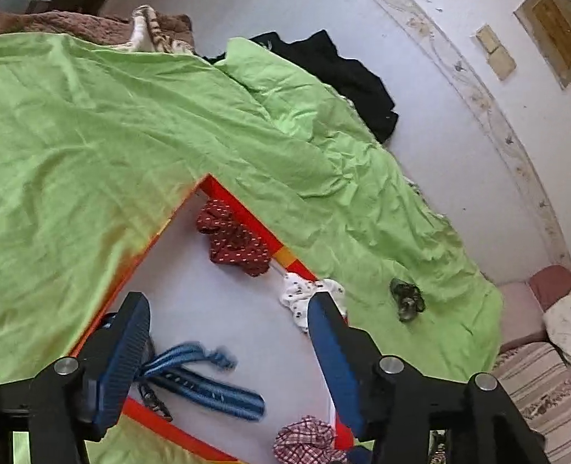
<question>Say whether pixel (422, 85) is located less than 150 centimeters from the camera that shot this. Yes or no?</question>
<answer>yes</answer>
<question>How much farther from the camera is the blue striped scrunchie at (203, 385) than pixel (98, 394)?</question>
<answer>13.1 centimeters</answer>
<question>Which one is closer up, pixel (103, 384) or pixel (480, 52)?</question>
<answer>pixel (103, 384)</answer>
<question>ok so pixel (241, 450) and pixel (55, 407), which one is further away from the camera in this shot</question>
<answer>pixel (241, 450)</answer>
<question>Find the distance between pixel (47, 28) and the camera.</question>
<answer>35.3 centimeters</answer>
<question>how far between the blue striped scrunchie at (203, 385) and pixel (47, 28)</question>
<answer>54.0 centimeters</answer>
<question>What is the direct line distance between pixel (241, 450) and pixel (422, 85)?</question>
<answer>102.9 centimeters</answer>
